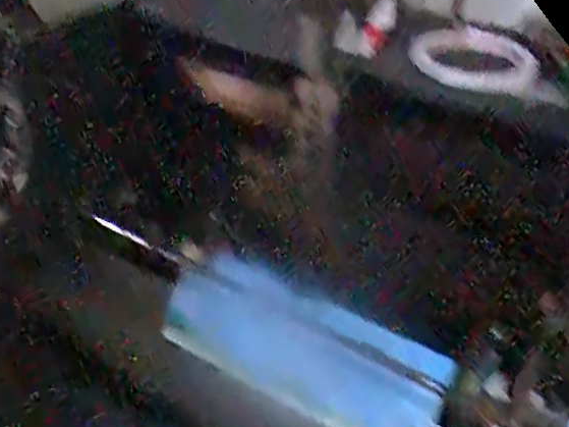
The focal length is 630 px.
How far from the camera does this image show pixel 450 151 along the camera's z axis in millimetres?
558

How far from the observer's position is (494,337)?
0.582 m

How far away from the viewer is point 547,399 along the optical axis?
0.568 m

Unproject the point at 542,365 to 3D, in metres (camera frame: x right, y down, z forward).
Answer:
(0.228, 0.135, 0.565)

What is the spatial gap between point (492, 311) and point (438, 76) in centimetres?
21.7

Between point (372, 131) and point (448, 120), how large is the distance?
0.069 m

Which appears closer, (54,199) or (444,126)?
(54,199)

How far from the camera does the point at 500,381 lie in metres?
0.577

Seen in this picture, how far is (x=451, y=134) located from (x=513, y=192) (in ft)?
0.255

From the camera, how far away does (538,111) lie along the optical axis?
21.30 inches

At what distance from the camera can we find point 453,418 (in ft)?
1.963

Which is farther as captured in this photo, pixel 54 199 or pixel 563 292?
pixel 563 292

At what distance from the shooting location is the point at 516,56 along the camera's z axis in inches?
21.37

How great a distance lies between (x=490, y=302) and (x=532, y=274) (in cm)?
4.5

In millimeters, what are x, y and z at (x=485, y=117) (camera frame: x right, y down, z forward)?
(172, -82, 546)

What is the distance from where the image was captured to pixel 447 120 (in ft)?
1.798

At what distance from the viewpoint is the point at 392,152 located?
553 millimetres

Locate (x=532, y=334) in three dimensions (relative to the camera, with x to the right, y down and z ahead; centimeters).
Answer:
(22.1, 10.8, 56.7)

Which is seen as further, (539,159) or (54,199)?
(539,159)

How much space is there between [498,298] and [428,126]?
16.9 centimetres

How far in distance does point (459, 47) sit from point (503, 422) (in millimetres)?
336
